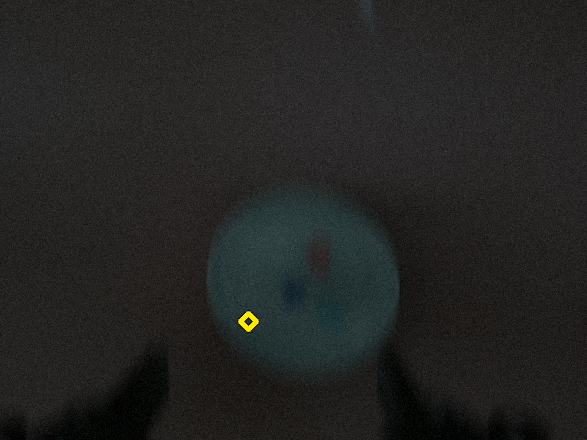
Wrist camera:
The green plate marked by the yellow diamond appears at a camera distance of 39.4 cm.
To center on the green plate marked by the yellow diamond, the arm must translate left.
